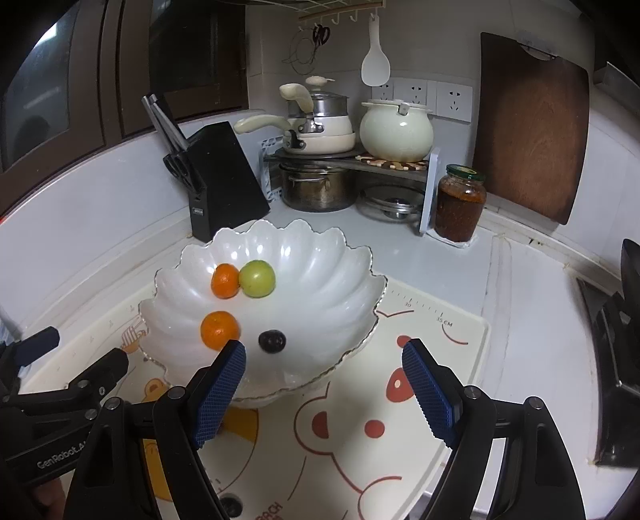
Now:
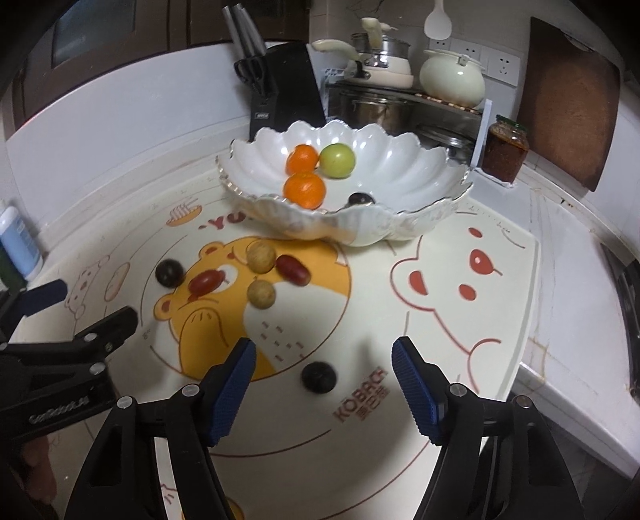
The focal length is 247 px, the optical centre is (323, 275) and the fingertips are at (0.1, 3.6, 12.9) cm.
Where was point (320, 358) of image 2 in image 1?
[232, 492]
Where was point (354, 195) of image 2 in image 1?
[263, 334]
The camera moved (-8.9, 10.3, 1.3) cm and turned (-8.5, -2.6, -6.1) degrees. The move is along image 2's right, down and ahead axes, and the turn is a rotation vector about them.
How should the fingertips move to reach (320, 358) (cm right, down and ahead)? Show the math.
Match in image 1: (232, 492)
Lens distortion: too large to triangulate
Depth by eye ~ 15.9 cm
Right of the camera ~ -0.2 cm
Down from the camera ~ 5.5 cm
From the fingertips = (right, down, depth) - fingertips = (-0.2, 5.5, 15.9) - (0.1, 3.6, 12.9) = (-0.3, 1.9, 3.0) cm
If I closed now, would that point be between the fingertips? no
